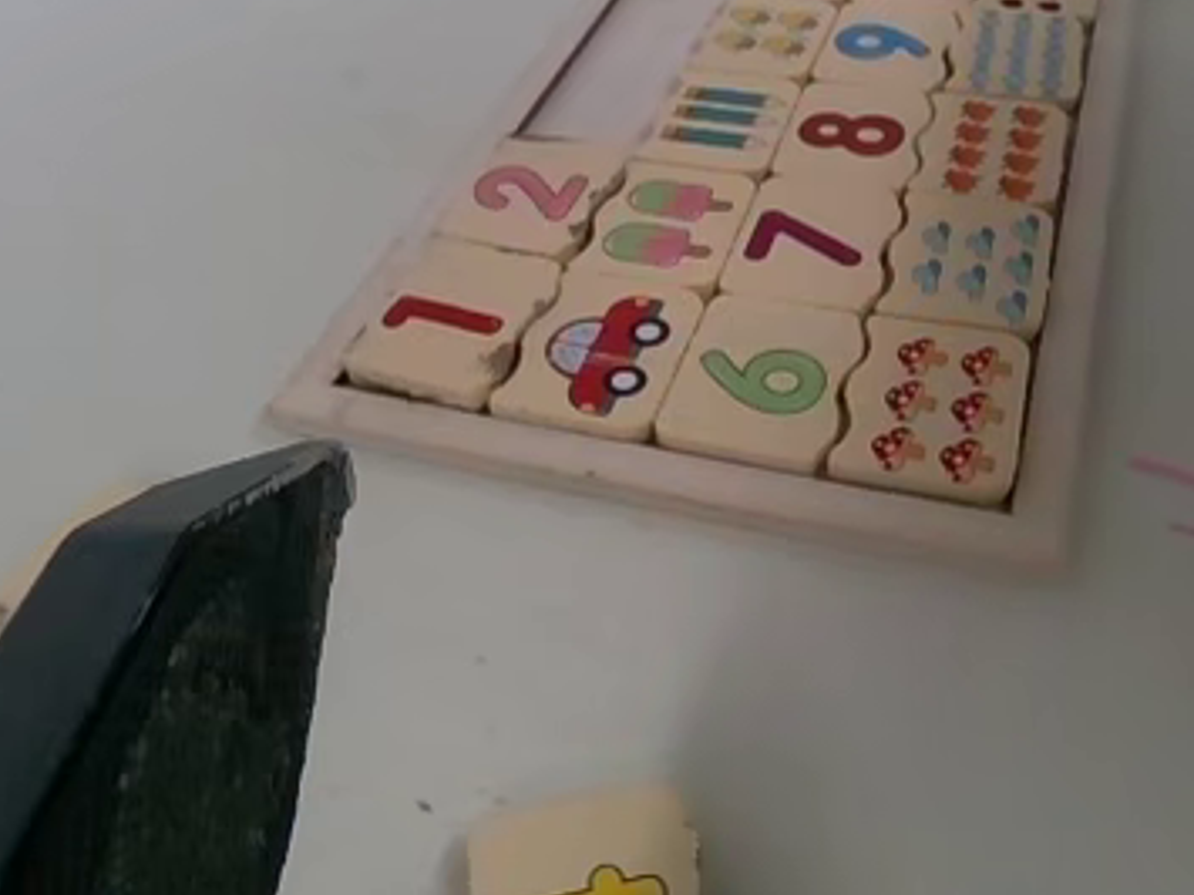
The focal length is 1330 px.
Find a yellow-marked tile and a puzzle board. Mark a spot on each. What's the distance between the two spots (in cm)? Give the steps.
Yellow-marked tile: at (442, 341), depth ≈ 23.0 cm
Puzzle board: at (761, 260), depth ≈ 24.2 cm
Gap across the image ≈ 5.8 cm
Depth gap = 24.2 - 23.0 = 1.2 cm
Distance = sqrt(gap across the image^2 + depth gap^2) = sqrt(5.8^2 + 1.2^2) = 5.9 cm
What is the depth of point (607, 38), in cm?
31.3
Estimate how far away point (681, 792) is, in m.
0.170
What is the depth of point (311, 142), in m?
0.288
